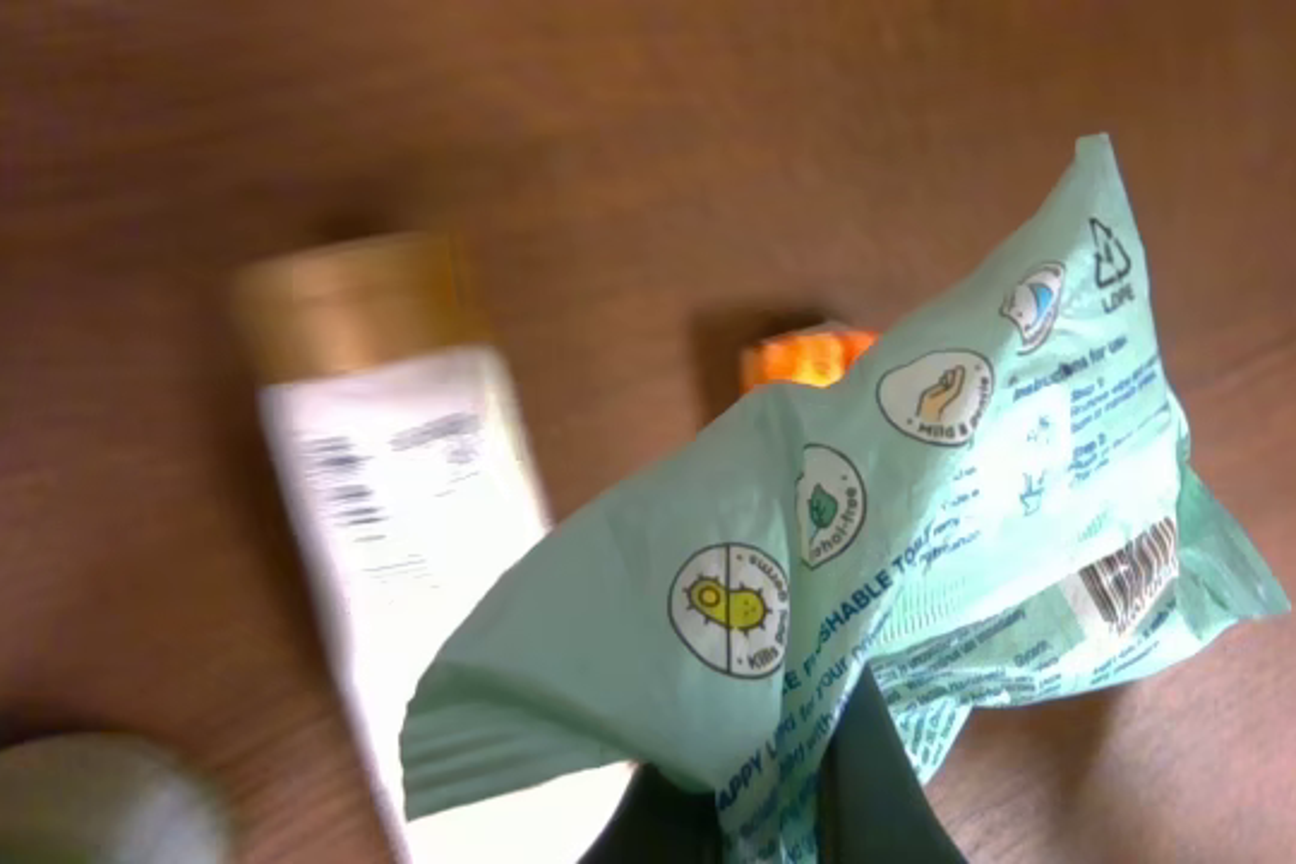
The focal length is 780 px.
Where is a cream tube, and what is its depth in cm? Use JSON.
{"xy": [394, 430], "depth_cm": 16.9}
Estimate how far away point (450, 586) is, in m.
0.182
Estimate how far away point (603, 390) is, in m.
0.235
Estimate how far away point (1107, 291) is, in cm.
9.4
